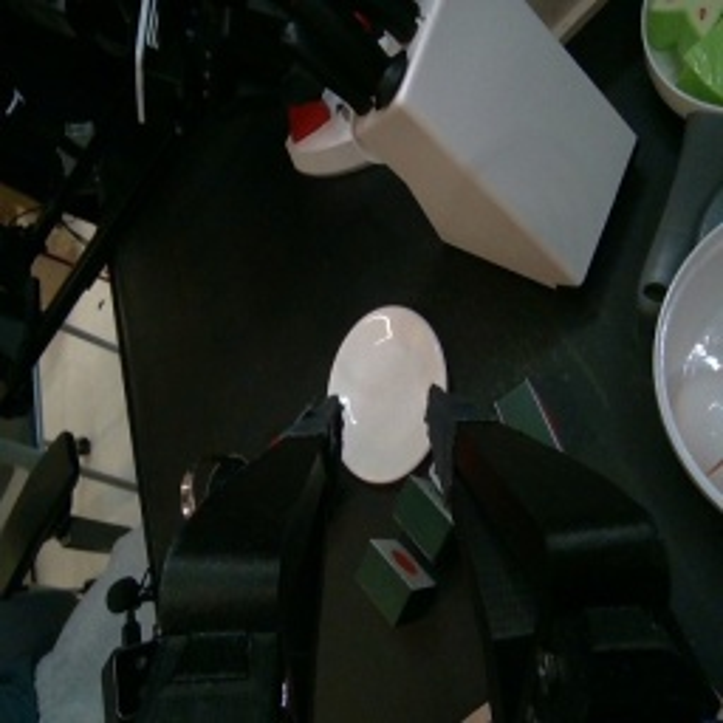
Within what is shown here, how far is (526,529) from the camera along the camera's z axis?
78mm

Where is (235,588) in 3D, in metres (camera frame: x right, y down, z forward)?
(-0.020, 0.027, 0.070)

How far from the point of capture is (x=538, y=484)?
85mm

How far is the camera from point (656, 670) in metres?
0.064

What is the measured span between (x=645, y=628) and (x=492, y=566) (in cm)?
4.3

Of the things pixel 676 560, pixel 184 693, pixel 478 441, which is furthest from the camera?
pixel 676 560

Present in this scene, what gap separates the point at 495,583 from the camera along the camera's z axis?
0.352 feet

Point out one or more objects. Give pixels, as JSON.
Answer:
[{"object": "green-and-red block", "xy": [402, 563]}, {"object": "white box", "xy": [509, 128]}, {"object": "dark worktop", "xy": [227, 312]}]

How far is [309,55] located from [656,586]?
0.252 m

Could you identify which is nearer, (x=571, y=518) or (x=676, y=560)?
(x=571, y=518)

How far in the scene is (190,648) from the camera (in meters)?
0.069

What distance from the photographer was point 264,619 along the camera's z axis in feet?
0.230

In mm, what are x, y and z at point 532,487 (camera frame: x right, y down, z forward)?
(33, 18, 85)

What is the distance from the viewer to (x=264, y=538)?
0.246 ft

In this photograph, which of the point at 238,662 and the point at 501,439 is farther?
the point at 501,439

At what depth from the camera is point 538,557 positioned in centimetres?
7.5
